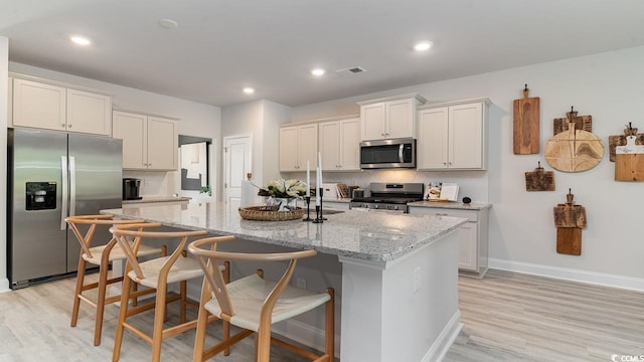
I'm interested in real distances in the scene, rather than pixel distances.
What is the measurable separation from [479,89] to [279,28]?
9.09ft

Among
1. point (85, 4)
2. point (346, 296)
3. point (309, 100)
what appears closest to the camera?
point (346, 296)

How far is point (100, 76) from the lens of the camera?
14.8 ft

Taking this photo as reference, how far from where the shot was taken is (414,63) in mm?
3936

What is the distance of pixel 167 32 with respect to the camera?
3.15 meters

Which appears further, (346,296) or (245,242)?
(245,242)

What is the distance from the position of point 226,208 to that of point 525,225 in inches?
138

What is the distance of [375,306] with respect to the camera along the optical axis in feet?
4.91

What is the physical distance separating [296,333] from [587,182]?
142 inches

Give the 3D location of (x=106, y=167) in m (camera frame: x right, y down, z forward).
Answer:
(-2.62, -0.17, 4.06)

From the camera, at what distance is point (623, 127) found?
354 centimetres

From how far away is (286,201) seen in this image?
7.73ft

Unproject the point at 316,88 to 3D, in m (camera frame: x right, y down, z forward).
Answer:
(-0.08, -1.39, 5.04)

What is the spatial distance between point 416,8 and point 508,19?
0.86 metres

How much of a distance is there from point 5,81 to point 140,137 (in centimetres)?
168

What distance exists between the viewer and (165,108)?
5523mm

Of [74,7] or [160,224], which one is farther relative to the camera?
[74,7]

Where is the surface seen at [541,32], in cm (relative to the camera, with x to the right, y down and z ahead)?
(205, -139, 312)

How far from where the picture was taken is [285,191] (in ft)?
7.58

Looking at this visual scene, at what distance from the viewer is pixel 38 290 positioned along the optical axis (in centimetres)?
335

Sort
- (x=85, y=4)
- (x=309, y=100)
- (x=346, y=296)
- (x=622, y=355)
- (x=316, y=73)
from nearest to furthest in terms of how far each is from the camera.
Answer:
1. (x=346, y=296)
2. (x=622, y=355)
3. (x=85, y=4)
4. (x=316, y=73)
5. (x=309, y=100)

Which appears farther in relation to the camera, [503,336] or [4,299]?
[4,299]

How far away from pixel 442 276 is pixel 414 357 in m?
0.60
